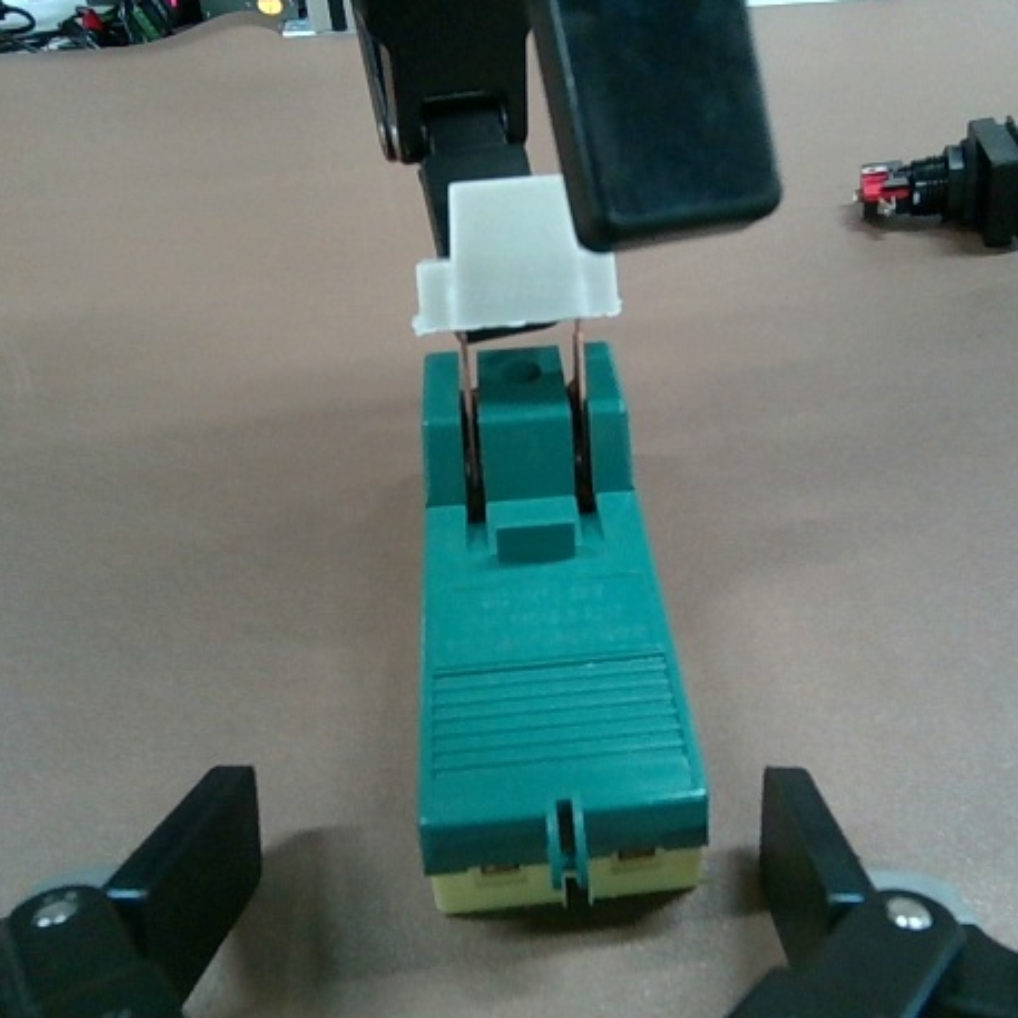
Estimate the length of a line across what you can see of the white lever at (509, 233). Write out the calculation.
True size ≈ 2.8 cm
Edges: (505, 180), (518, 326)
Size in pixels = √((518 - 505)² + (326 - 180)²) = 147 px
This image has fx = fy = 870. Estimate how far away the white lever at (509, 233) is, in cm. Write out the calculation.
Depth = focal length · true size / size in pixels = 870 · 2.8 / 147 = 16.6 cm
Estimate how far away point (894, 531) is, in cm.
21.3
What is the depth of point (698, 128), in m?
0.11
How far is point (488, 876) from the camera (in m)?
0.13
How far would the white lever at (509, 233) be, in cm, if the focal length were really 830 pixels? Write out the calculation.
Depth = focal length · true size / size in pixels = 830 · 2.8 / 147 = 15.8 cm
